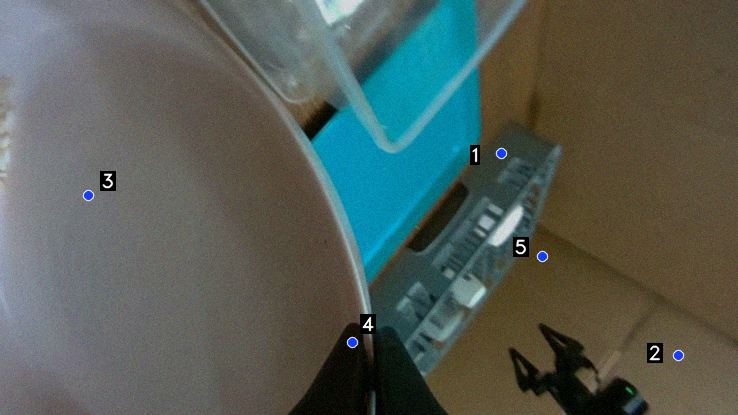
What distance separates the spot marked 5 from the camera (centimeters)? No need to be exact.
119 cm
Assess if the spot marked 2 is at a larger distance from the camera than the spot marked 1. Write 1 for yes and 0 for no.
1
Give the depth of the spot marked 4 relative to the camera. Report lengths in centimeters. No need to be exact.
8 cm
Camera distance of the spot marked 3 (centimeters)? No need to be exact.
13 cm
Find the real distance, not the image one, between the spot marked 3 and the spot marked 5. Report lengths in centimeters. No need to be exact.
125 cm
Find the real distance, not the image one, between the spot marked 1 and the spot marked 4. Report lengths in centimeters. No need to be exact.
66 cm
